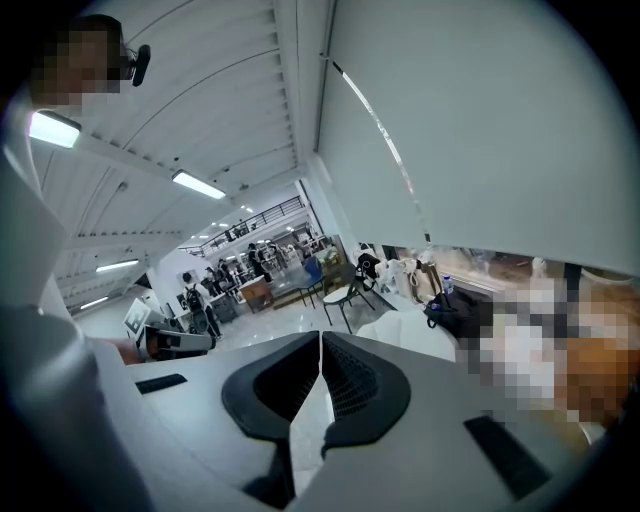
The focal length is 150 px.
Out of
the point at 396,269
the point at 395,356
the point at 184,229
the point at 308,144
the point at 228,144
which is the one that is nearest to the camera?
the point at 395,356

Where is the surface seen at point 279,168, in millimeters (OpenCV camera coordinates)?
(-945, -1951, 2950)

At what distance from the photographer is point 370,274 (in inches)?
72.48

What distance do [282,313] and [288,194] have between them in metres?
3.131

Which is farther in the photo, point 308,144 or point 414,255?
point 308,144

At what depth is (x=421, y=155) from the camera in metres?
0.654

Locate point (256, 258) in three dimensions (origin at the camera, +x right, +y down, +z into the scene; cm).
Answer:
(-172.5, 1.1, 374.5)

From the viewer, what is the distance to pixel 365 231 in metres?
2.034

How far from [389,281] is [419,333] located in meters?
0.617

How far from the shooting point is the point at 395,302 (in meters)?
1.469

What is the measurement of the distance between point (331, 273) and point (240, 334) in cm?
232.6

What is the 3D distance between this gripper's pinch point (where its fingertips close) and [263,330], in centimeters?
291.8

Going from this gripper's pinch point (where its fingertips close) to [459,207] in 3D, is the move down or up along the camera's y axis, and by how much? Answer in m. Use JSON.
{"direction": "up", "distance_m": 0.307}

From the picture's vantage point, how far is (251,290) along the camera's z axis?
338.8 cm

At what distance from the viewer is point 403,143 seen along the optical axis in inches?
28.44

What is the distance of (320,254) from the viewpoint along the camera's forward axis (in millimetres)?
2854

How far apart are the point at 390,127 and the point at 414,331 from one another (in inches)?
48.28

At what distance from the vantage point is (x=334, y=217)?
2.607 meters

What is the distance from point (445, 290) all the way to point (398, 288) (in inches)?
15.36

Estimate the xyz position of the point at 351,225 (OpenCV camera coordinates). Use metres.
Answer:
(0.484, -0.553, 2.511)

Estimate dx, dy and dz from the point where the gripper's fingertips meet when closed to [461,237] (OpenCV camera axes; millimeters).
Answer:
(752, -164, 538)

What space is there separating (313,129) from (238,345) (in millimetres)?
3700

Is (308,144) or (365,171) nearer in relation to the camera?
(365,171)

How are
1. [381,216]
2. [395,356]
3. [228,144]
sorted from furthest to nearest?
[228,144] > [381,216] > [395,356]

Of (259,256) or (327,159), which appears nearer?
(327,159)

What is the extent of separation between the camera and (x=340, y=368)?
0.079 meters

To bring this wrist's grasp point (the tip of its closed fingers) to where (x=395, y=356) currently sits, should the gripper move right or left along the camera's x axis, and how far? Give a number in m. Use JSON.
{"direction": "right", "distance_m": 0.044}
